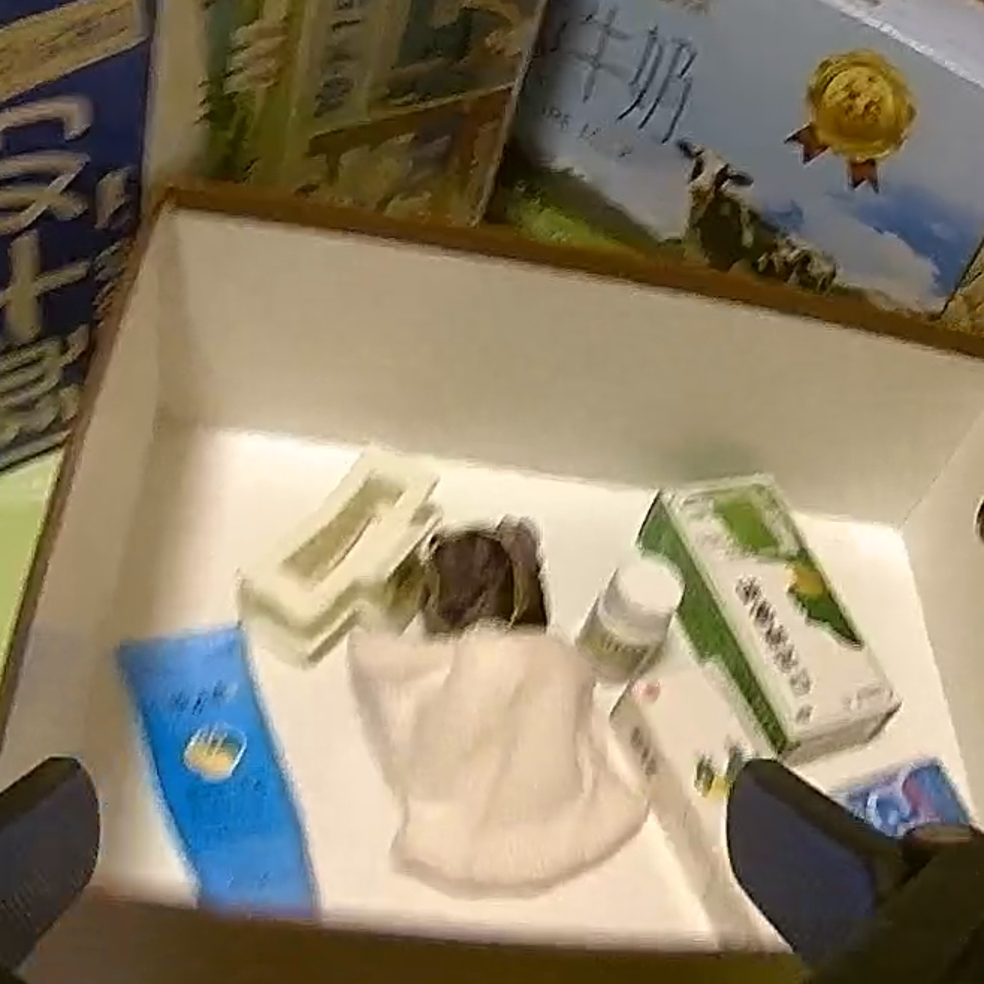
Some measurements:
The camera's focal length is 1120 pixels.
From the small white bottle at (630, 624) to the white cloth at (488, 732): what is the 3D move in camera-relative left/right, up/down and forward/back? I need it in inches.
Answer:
left 2.1 inches, then down 1.0 inches, then back 2.0 inches
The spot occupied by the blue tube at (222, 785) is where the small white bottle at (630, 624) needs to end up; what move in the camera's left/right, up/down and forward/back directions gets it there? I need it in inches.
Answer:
left 5.3 inches, then down 1.9 inches, then back 1.5 inches
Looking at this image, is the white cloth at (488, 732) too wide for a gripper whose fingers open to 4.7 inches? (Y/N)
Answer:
N
